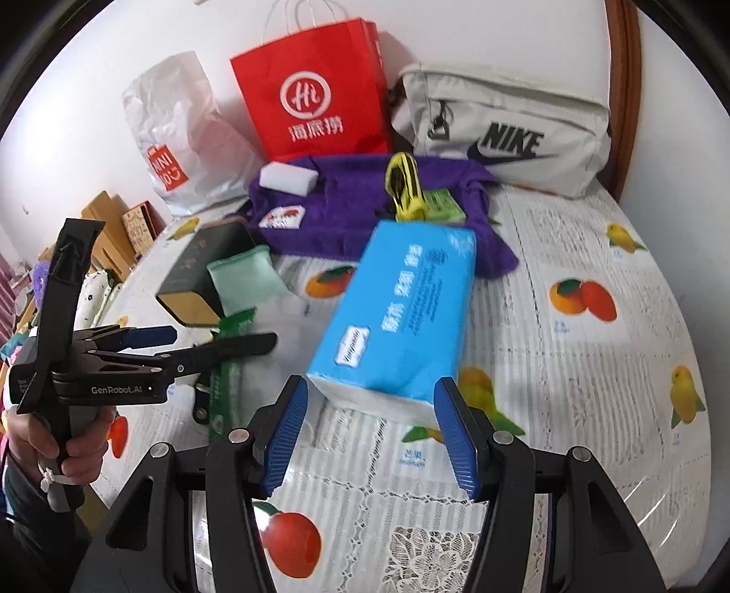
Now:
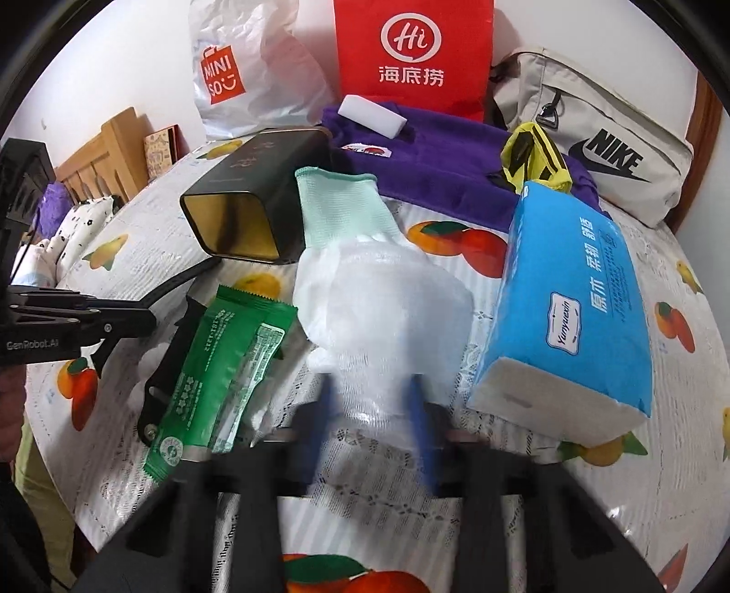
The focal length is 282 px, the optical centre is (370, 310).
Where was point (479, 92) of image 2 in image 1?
[376, 125]
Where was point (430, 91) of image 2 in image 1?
[335, 137]
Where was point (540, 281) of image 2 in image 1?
[345, 317]
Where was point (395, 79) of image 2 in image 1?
[304, 135]
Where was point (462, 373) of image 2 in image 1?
hidden
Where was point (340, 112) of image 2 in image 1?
[261, 183]
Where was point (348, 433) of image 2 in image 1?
hidden
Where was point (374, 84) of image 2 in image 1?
[290, 144]
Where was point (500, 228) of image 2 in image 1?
hidden
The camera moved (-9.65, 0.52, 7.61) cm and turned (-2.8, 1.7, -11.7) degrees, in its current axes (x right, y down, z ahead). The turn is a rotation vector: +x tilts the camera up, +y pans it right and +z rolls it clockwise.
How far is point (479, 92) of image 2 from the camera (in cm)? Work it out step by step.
Match in image 1: (376, 125)
Lens distortion: too large to triangulate
Depth by eye ~ 29.1 cm
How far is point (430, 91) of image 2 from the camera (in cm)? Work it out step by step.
Match in image 1: (335, 137)
Lens distortion: too large to triangulate
Depth by eye ~ 31.2 cm
